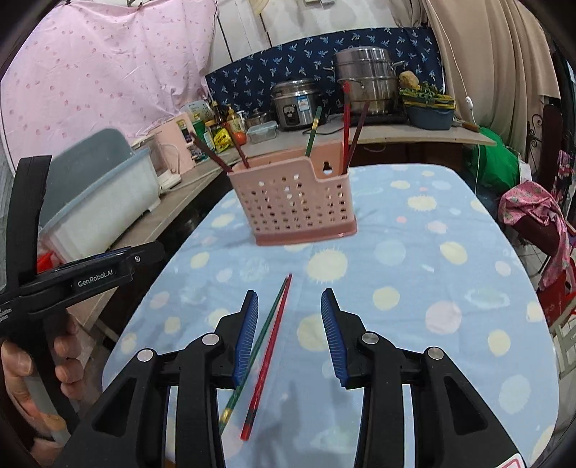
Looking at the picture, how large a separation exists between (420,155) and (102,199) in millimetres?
1096

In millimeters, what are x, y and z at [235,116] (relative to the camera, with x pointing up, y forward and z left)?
(721, 1115, 307)

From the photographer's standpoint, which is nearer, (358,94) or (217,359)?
(217,359)

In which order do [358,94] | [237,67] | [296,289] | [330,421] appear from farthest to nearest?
1. [237,67]
2. [358,94]
3. [296,289]
4. [330,421]

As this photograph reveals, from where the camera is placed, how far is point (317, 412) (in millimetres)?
172

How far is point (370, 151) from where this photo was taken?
2.594 ft

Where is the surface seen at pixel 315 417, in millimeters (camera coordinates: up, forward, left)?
(-172, 168, -26)

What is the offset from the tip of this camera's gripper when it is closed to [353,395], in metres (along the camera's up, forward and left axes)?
(-0.115, 0.047, -0.062)

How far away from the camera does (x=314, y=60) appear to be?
93.9 centimetres

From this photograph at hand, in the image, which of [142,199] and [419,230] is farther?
[142,199]

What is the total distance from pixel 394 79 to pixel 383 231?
82.8cm

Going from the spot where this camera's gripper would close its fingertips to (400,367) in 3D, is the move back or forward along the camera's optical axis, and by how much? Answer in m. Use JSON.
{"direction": "back", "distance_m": 0.069}

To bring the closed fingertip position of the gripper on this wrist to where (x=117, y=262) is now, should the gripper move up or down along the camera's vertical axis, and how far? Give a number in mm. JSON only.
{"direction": "up", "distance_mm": 23}

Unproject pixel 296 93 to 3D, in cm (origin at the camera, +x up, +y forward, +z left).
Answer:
(69.7, 88.3, -3.3)

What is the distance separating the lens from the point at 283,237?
389mm

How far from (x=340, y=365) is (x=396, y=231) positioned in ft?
1.038

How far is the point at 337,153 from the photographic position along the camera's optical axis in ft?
1.102

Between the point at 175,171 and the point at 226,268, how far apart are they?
635 mm

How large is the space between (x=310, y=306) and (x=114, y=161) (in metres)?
0.783

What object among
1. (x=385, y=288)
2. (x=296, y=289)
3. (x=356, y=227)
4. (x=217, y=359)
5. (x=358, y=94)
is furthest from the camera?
(x=358, y=94)

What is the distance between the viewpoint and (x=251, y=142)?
1.036m

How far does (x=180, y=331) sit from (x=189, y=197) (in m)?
0.397

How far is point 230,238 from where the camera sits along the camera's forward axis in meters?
0.459

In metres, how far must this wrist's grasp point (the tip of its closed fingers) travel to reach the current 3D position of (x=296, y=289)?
0.182

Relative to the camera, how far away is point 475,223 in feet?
0.966

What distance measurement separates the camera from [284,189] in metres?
0.328

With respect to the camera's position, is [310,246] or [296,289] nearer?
[296,289]
